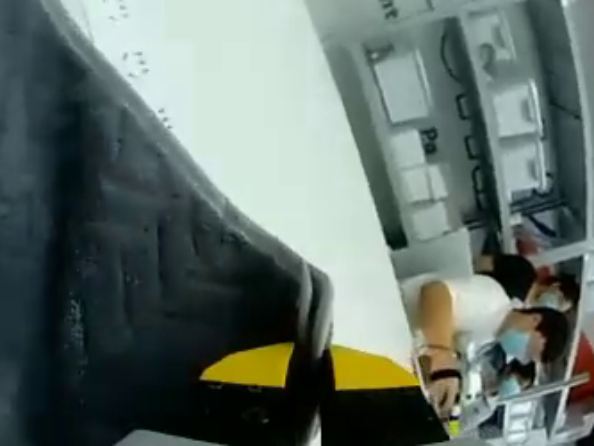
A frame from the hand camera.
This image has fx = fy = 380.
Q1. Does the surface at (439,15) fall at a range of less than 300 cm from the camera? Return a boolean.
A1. True

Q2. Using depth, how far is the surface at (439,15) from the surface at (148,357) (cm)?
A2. 179 cm

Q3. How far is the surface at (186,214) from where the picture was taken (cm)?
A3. 15 cm

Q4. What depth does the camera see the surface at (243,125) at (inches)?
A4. 13 in

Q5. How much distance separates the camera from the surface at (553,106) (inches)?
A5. 76 in

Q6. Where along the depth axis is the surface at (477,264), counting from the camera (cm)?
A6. 191 cm

